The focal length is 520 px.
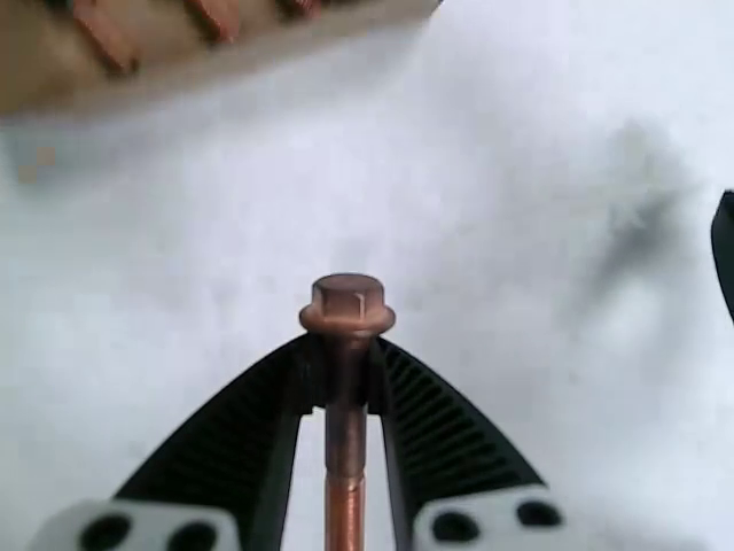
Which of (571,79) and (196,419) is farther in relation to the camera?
(571,79)

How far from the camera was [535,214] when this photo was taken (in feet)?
0.745

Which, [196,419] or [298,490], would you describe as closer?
[196,419]

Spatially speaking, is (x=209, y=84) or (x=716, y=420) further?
(x=716, y=420)

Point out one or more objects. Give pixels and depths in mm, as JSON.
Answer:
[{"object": "brown cardboard box", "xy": [70, 63], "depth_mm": 203}, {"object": "copper-coloured hex-head bolt", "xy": [348, 308], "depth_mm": 127}]

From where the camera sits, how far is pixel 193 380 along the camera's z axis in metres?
0.239

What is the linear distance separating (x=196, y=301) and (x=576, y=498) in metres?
0.205

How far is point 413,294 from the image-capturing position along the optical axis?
9.20 inches

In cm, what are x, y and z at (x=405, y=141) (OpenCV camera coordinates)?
(1.6, -5.7, 22.1)

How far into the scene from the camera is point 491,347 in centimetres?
23.9

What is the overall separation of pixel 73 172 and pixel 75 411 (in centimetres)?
10.8

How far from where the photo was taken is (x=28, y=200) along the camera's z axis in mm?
222

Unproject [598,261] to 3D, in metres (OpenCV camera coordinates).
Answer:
(0.103, -0.006, 0.232)

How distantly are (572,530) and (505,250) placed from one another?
168 mm

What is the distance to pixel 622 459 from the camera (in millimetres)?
251

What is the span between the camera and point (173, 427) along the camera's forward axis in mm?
243

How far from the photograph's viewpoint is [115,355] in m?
0.235

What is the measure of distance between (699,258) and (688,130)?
0.187 feet
